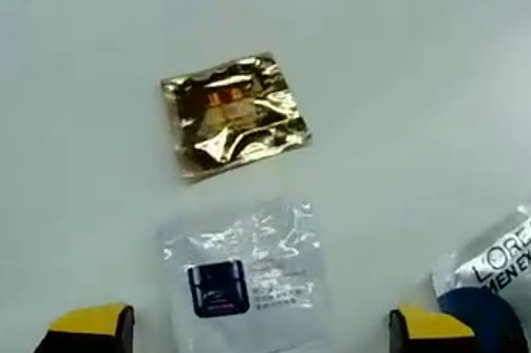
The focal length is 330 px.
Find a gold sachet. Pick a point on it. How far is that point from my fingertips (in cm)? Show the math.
Where the fingertips would meet: at (250, 292), depth: about 12.4 cm
Gold sachet: at (234, 110), depth: about 16.0 cm
Forward = object depth - fingertip depth = 16.0 - 12.4 = 3.6 cm
Right of the fingertips: about -0.9 cm
Down from the fingertips: about -7.8 cm
Distance = sqrt(forward^2 + right^2 + down^2) = sqrt(3.6^2 + (-0.9)^2 + (-7.8)^2) = 8.6 cm
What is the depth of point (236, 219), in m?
0.137
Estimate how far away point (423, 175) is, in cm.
14.3
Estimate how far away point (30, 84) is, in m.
0.179
